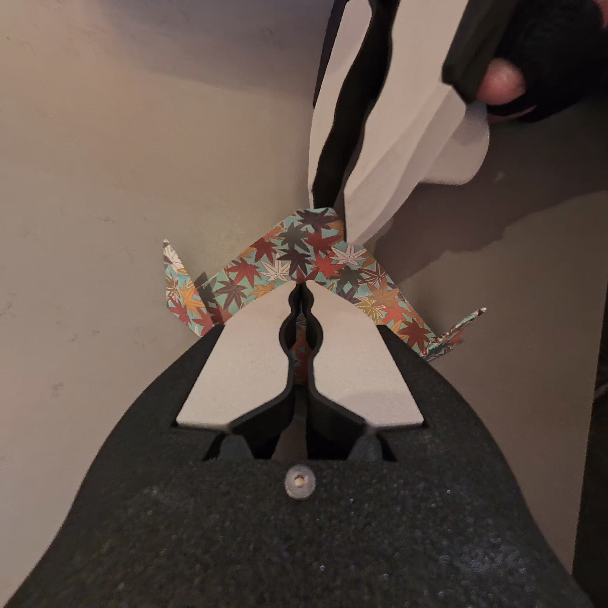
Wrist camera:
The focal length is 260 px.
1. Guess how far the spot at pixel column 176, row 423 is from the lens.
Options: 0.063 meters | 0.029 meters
0.063 meters
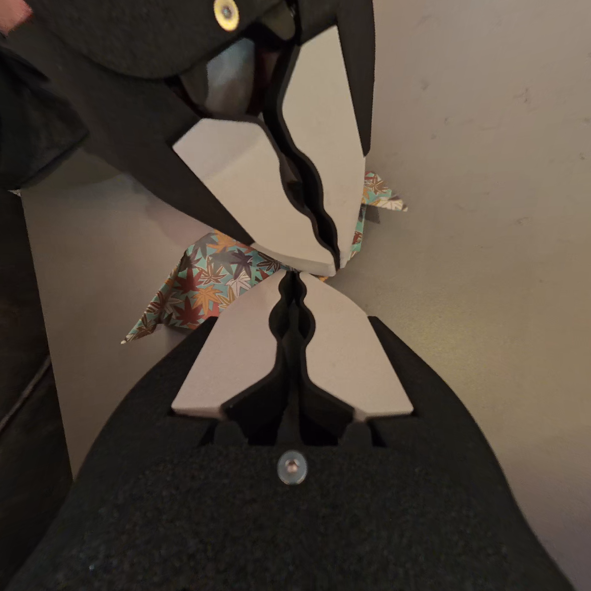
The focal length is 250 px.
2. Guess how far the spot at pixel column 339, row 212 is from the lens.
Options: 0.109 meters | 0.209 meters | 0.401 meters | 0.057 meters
0.109 meters
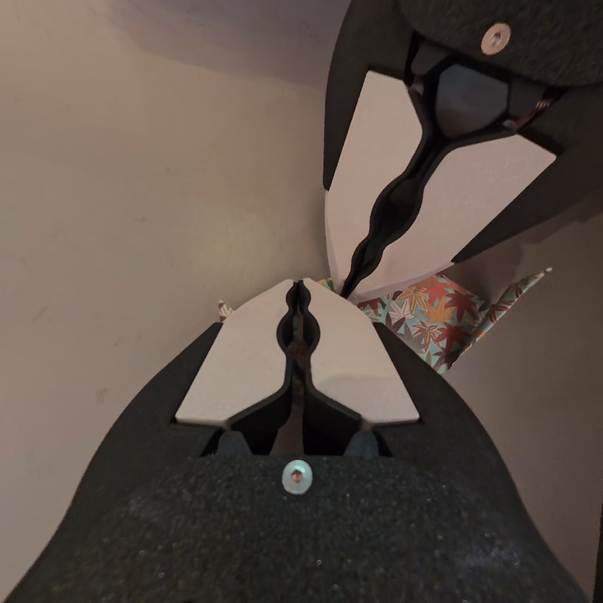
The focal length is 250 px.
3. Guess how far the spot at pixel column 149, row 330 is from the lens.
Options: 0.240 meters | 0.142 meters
0.142 meters
